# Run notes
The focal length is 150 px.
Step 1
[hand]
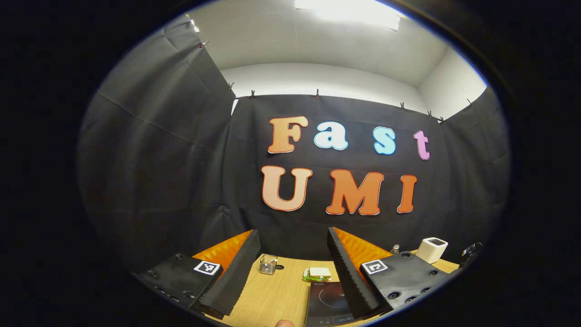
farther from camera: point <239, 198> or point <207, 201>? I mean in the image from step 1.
point <239, 198>
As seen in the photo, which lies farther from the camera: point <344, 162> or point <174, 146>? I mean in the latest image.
point <344, 162>
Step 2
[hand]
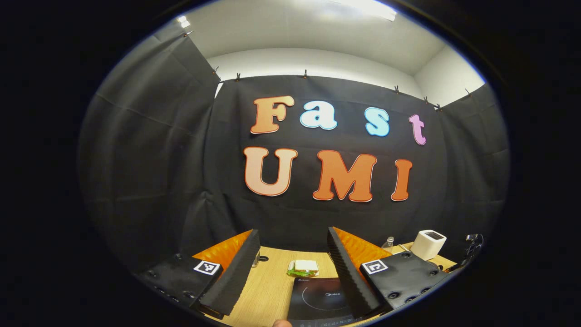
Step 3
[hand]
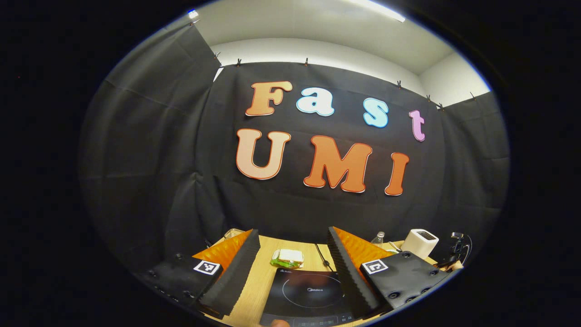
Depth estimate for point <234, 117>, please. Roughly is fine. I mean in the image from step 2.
roughly 35 inches
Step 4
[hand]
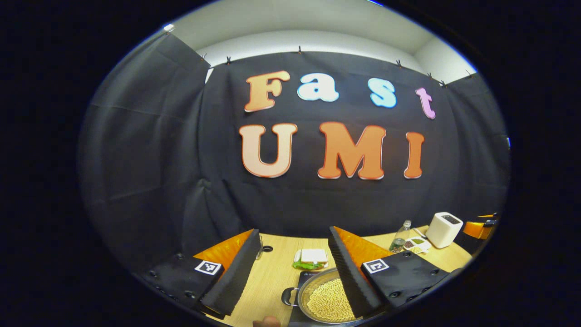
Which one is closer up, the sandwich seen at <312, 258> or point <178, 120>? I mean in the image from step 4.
the sandwich seen at <312, 258>
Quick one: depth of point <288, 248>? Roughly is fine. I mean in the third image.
roughly 24 inches
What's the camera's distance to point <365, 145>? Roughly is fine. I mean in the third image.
roughly 28 inches
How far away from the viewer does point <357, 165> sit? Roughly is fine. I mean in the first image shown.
roughly 32 inches
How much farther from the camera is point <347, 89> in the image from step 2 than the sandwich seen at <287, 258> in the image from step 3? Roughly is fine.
15 inches
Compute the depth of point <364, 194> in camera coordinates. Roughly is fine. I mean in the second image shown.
roughly 27 inches
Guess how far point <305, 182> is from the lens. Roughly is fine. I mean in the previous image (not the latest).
roughly 28 inches
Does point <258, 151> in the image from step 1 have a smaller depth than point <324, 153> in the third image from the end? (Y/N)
N
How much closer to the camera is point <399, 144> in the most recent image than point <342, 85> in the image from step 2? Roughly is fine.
11 inches
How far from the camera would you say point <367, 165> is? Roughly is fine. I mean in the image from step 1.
roughly 31 inches
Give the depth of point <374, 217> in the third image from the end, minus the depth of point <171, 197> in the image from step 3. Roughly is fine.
7 inches
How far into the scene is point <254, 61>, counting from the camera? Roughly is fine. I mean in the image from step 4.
roughly 30 inches
